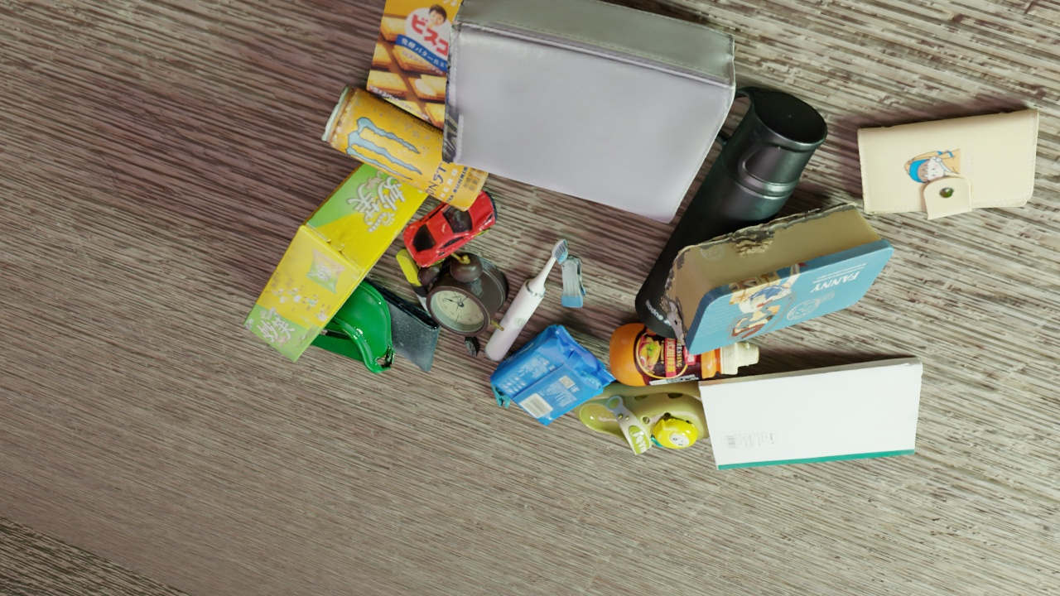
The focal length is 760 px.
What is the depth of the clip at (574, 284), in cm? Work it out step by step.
Opposite edges: (572, 256), (573, 308)
Actual span ≈ 5.4 cm
Apparent span = √((573 - 572)² + (308 - 256)²) = 52 px
Depth = focal length · actual span / apparent span = 760 · 5.4 / 52 = 78.9 cm
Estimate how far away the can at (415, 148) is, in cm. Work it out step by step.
Opposite edges: (332, 110), (483, 186)
Actual span ≈ 15.4 cm
Apparent span = √((483 - 332)² + (186 - 110)²) = 169 px
Depth = focal length · actual span / apparent span = 760 · 15.4 / 169 = 69.3 cm
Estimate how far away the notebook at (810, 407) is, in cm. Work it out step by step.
Opposite edges: (707, 428), (919, 403)
Actual span ≈ 22.3 cm
Apparent span = √((919 - 707)² + (428 - 403)²) = 213 px
Depth = focal length · actual span / apparent span = 760 · 22.3 / 213 = 79.6 cm
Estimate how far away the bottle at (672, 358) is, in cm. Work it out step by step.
Opposite edges: (609, 354), (759, 354)
Actual span ≈ 15.6 cm
Apparent span = 759 - 609 = 150 px
Depth = focal length · actual span / apparent span = 760 · 15.6 / 150 = 79.0 cm
